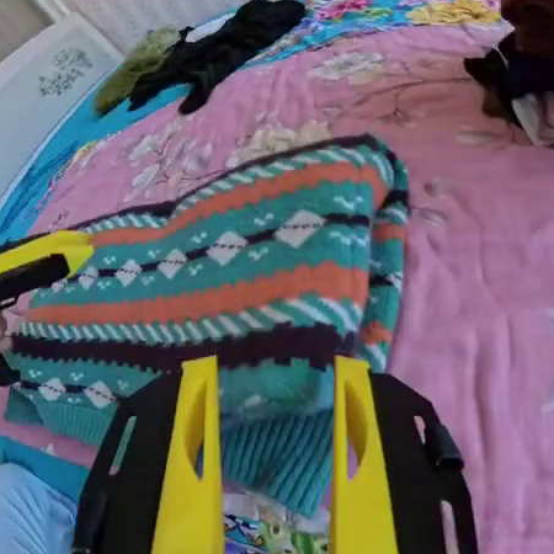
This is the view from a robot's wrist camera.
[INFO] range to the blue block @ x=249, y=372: Blue block not found
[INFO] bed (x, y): x=545, y=273
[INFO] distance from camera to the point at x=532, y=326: 19.9 centimetres
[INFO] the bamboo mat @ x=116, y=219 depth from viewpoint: Not found
